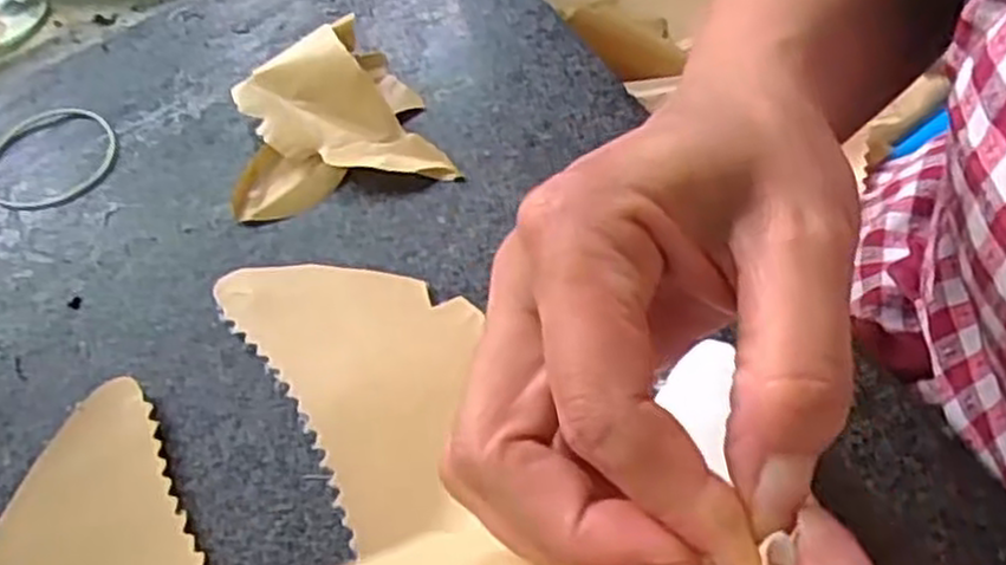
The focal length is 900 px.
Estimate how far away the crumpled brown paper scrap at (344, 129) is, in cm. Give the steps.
Endpoints: (236, 219), (458, 170)
Physical span ≈ 9.3 cm
Apparent span = √((458 − 236)² + (219 − 170)²) = 227 px
Depth = focal length × physical span / apparent span = 900 × 9.3 / 227 = 36.9 cm
